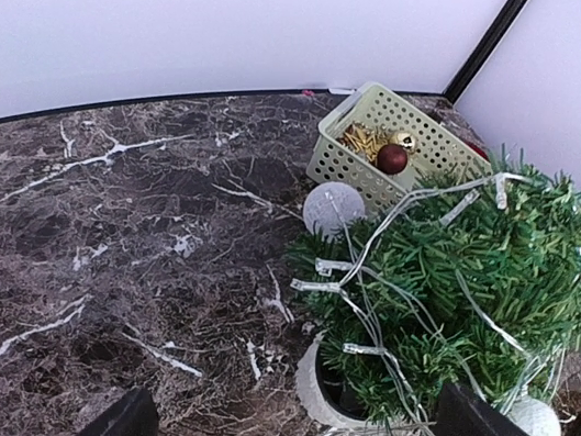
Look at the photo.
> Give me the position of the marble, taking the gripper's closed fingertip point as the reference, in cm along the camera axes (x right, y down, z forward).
(-18.5, -2.7, 28.4)
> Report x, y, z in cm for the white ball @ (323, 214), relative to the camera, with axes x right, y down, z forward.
(2.7, 0.2, 28.7)
